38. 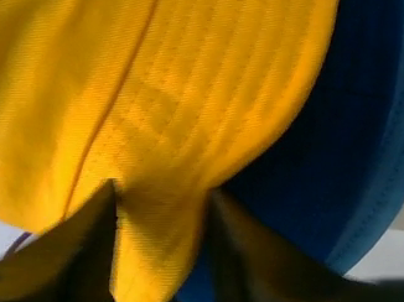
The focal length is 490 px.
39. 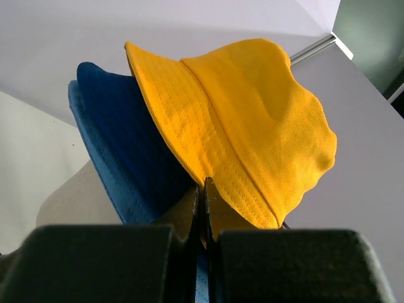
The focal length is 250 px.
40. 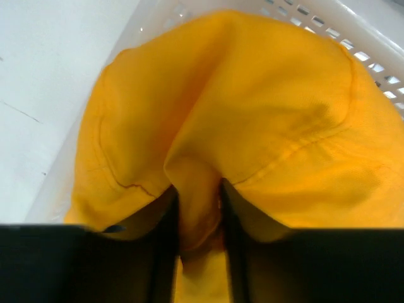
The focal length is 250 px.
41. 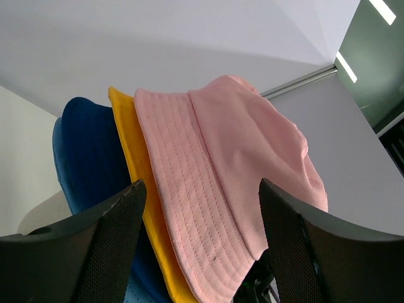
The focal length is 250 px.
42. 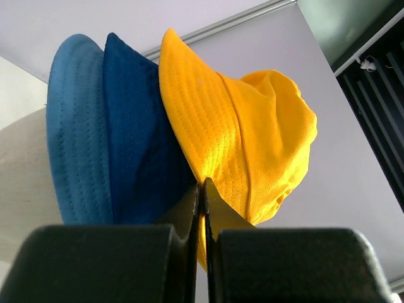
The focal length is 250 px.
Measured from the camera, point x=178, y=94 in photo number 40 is 15.0 cm away.
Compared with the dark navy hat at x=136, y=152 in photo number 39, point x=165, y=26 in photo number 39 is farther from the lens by 46.3 cm.
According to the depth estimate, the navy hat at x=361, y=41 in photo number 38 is 14.8 cm from the camera.
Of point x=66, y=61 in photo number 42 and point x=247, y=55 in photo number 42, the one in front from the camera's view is point x=66, y=61 in photo number 42.
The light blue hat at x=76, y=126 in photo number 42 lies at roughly 13.4 cm from the camera.
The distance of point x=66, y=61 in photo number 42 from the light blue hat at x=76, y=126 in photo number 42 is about 4.2 cm.
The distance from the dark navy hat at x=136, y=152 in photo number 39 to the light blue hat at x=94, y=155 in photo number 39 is 2.3 cm.
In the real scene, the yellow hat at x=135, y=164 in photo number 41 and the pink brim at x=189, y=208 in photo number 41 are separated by 4.7 cm, point to point.
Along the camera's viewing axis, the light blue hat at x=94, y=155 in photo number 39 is 13.7 cm out.
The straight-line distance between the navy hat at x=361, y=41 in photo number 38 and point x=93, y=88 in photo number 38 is 8.2 cm.
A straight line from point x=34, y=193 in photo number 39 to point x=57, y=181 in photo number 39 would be 7.6 cm long.
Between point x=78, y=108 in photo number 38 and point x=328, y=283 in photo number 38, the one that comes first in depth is point x=328, y=283 in photo number 38.
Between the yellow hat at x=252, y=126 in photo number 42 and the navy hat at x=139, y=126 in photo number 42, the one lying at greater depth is the yellow hat.
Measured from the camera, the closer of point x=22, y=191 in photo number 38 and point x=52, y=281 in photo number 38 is point x=52, y=281 in photo number 38.
